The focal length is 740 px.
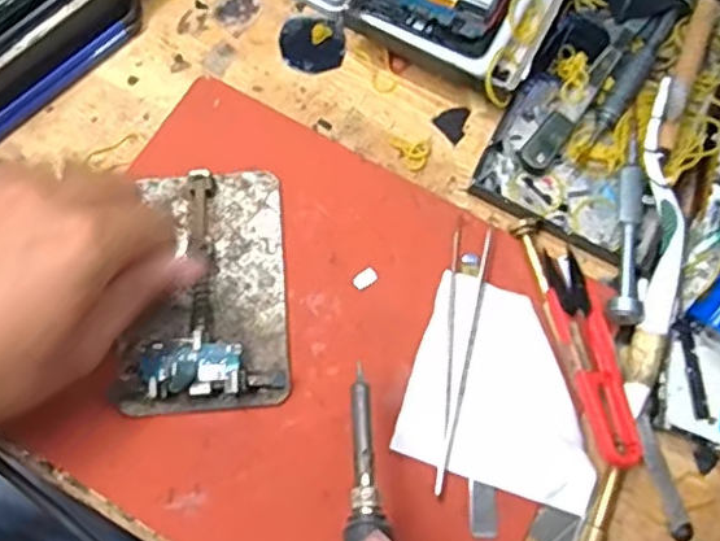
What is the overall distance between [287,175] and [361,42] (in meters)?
0.093

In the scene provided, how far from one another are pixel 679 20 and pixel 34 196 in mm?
344

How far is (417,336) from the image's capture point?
0.364 meters

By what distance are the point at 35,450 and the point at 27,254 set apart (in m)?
0.120

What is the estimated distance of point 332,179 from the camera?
388 millimetres

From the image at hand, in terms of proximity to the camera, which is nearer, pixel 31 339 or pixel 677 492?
pixel 31 339

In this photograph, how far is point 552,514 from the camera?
13.81 inches

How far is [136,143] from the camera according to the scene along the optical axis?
1.287 ft

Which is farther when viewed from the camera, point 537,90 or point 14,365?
point 537,90

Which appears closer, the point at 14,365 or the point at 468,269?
the point at 14,365

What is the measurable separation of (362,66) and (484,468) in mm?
219

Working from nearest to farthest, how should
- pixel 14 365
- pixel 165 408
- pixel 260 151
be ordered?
pixel 14 365
pixel 165 408
pixel 260 151

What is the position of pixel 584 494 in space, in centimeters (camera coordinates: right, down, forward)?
(10.1, 10.0, 35.0)

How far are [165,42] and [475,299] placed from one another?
0.734 ft

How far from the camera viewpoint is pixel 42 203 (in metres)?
0.279

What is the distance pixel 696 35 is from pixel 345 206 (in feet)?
0.689

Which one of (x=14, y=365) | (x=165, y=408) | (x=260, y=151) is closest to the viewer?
(x=14, y=365)

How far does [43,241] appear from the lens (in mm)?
274

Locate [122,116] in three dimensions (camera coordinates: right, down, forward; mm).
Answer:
(-130, -85, 397)

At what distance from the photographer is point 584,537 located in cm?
34.6

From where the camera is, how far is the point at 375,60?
41.0 cm

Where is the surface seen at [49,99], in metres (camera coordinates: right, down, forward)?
(-0.169, -0.093, 0.394)

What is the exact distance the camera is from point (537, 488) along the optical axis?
0.349m
